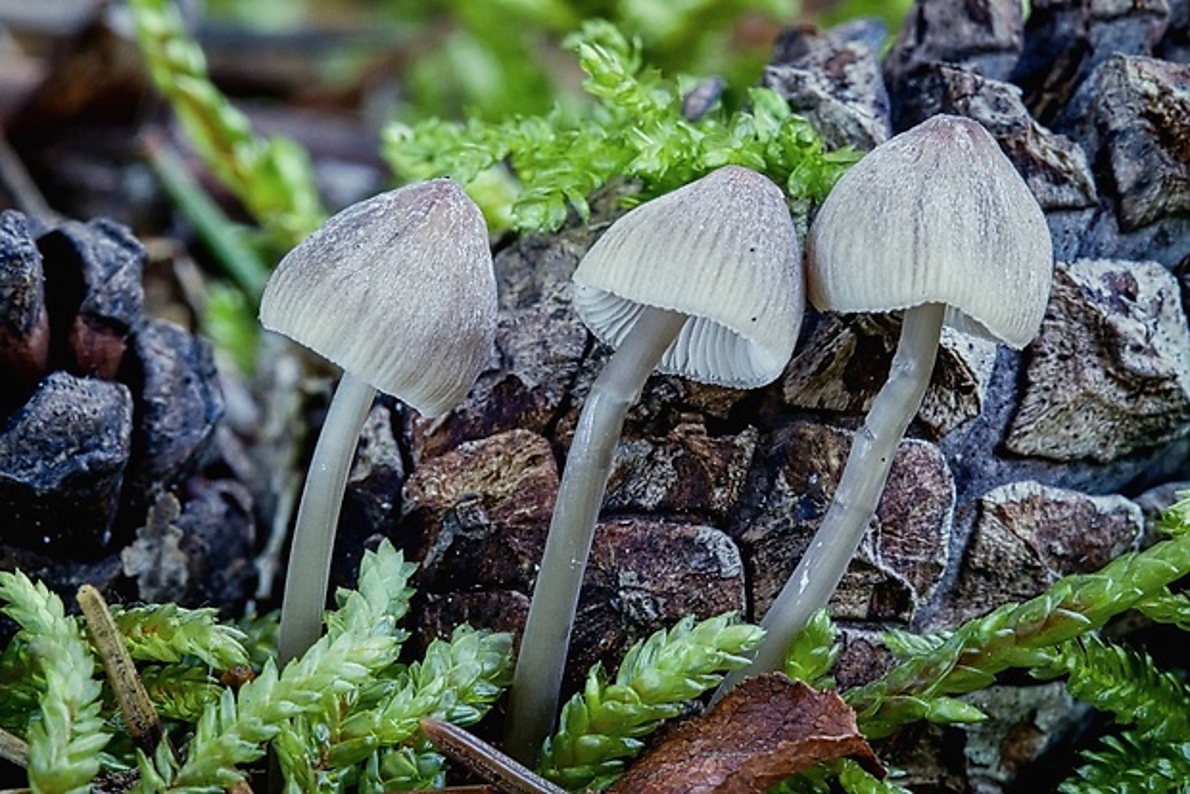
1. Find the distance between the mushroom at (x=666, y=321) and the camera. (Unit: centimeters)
About 10.9 centimeters.
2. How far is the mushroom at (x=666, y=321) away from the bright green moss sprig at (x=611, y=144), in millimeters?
About 23 millimeters.
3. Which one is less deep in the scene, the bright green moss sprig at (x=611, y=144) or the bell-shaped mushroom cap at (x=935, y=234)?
The bell-shaped mushroom cap.
